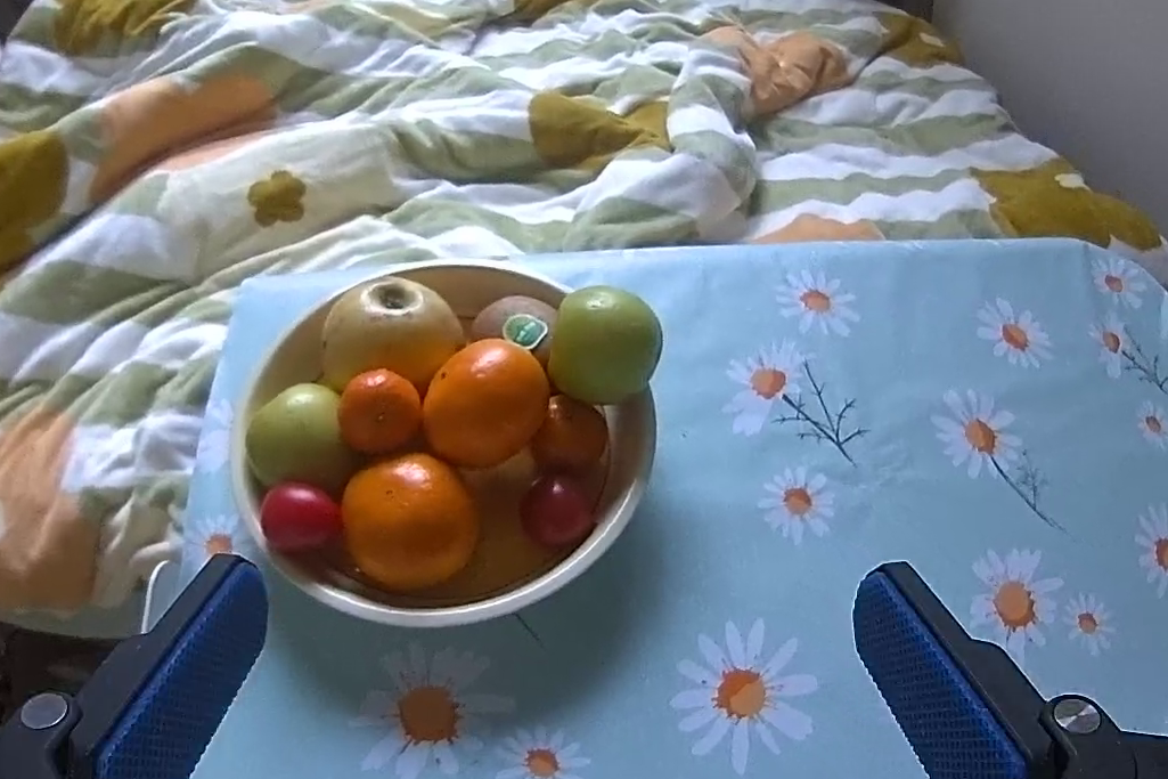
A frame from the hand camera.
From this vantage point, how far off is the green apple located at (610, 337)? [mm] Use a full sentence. Looking through the camera, the green apple located at (610, 337) is about 303 mm away.
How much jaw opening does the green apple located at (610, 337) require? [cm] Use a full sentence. The estimated width of the green apple located at (610, 337) is 4.7 cm.
